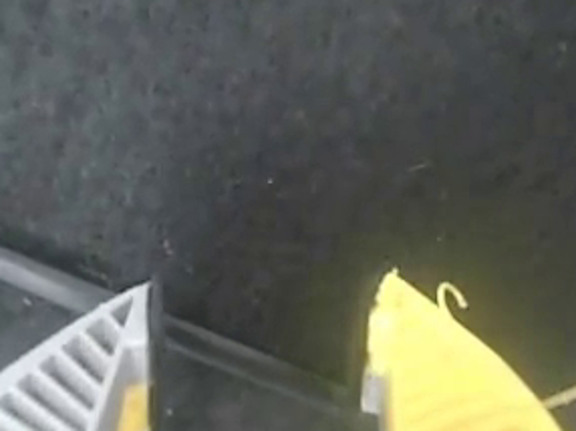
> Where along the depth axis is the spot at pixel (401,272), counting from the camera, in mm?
~139 mm
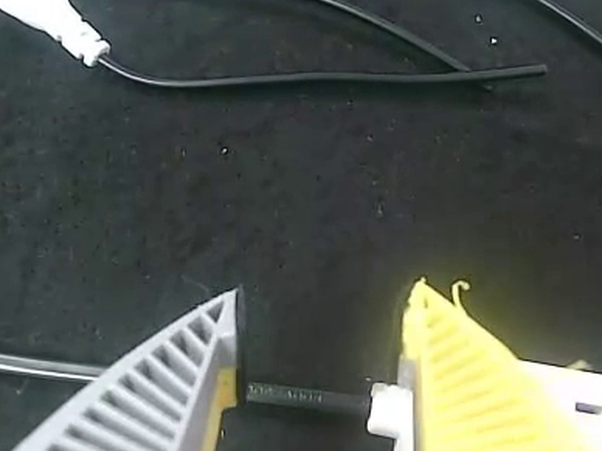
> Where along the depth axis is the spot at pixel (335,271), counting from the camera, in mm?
~183 mm
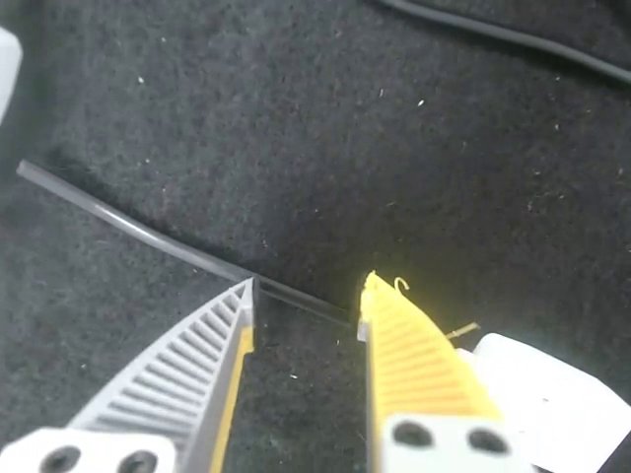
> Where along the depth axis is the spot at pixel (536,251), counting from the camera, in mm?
~138 mm
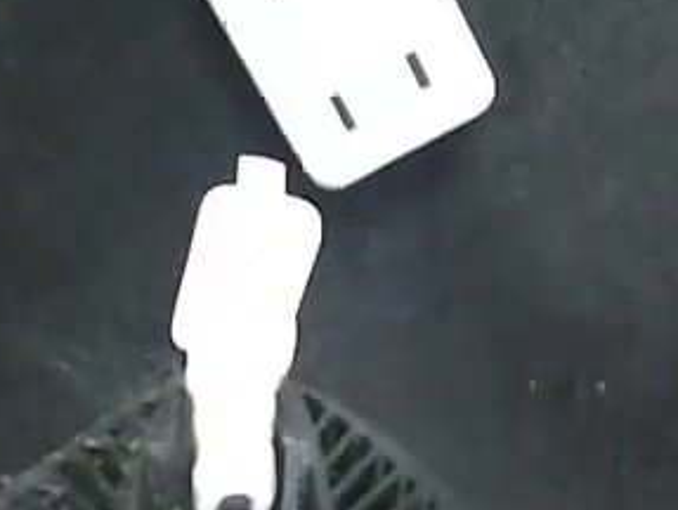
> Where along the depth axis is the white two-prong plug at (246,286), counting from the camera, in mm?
~123 mm
